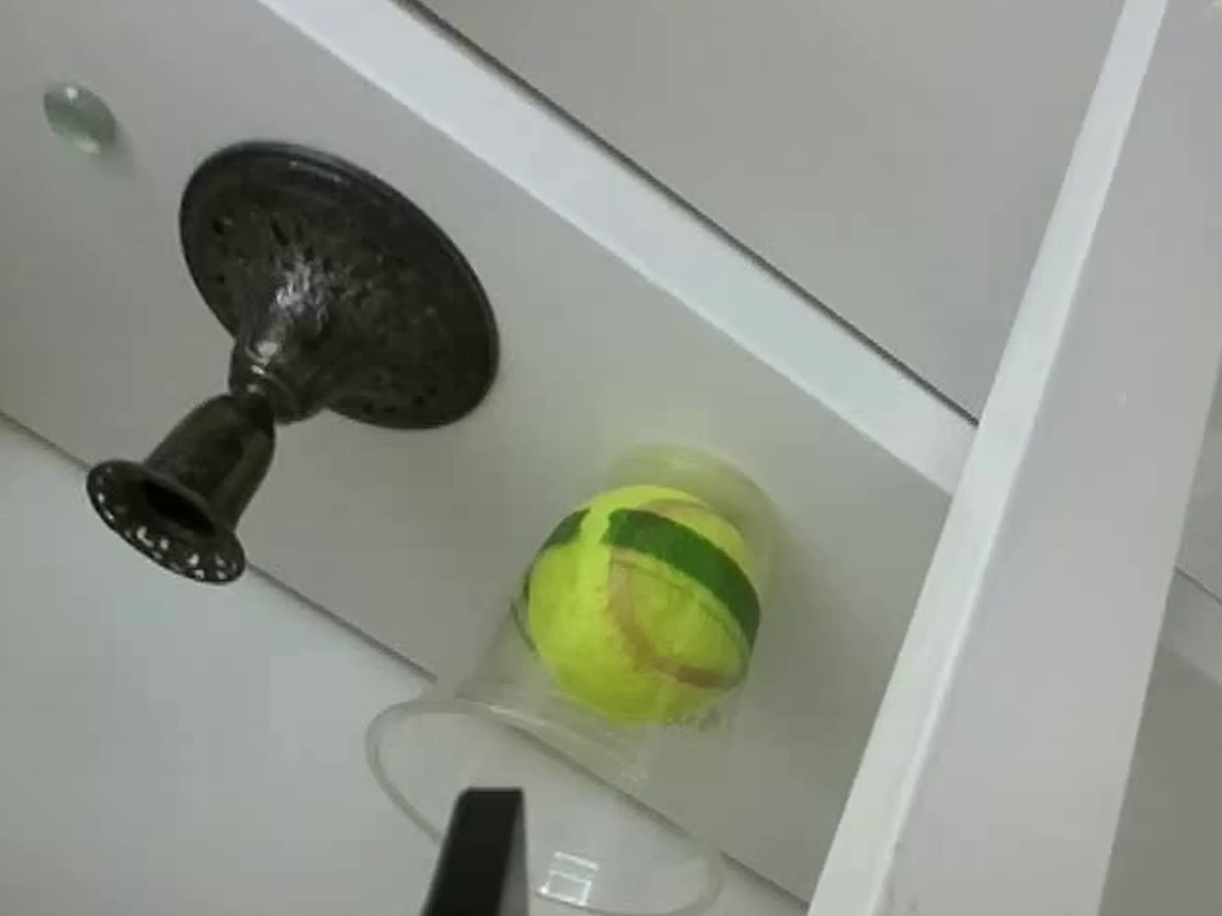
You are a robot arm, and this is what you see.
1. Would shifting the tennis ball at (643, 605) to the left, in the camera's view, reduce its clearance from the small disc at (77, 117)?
Yes.
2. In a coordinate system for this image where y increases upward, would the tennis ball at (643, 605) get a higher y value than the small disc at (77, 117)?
No.
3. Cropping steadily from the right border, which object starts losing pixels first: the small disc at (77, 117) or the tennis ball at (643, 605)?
The tennis ball.
